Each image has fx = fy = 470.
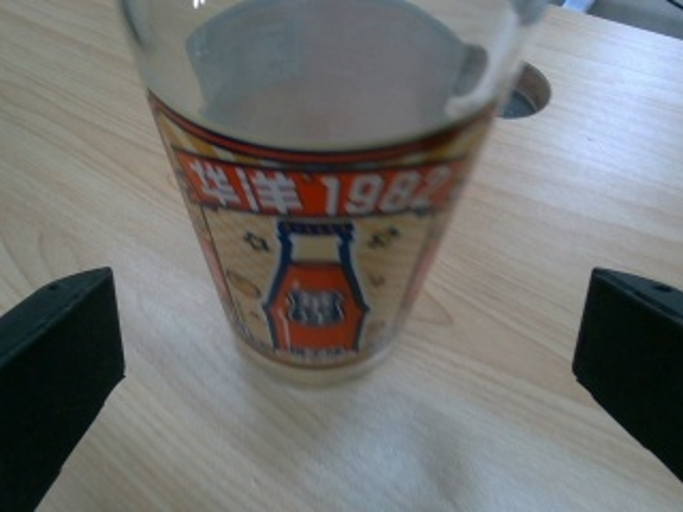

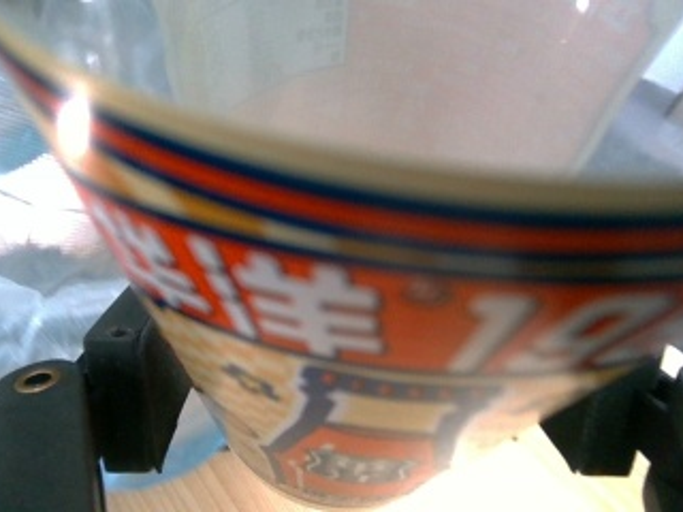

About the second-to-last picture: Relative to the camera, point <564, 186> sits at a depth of 20.2 cm.
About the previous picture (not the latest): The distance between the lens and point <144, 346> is 15.4 cm.
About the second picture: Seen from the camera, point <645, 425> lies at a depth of 7.3 cm.
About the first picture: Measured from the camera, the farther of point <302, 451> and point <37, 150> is point <37, 150>.
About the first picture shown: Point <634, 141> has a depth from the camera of 21.9 cm.
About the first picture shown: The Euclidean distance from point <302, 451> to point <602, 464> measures 9.0 cm.
